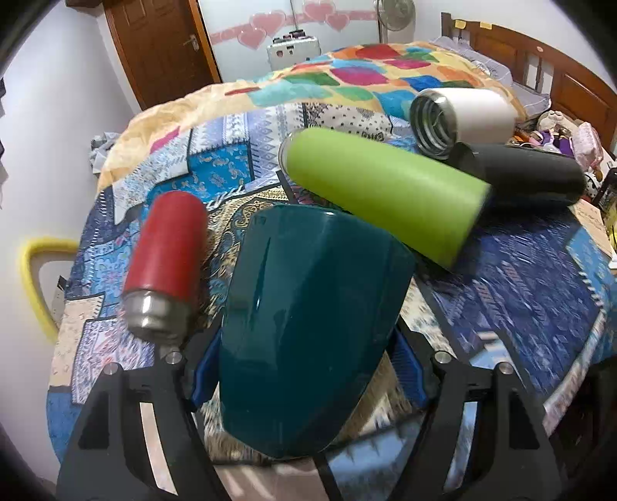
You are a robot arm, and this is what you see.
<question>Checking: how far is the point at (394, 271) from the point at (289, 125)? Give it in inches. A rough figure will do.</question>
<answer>16 in.</answer>
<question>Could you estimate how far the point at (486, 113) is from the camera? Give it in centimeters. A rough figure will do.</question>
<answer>17 cm.</answer>
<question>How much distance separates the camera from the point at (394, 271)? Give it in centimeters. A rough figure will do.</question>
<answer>7 cm.</answer>
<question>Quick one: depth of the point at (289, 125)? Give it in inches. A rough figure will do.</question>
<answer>16 in.</answer>
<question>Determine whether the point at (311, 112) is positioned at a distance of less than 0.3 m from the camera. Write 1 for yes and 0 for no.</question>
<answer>0</answer>
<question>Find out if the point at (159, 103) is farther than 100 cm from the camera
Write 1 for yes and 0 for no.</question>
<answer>1</answer>
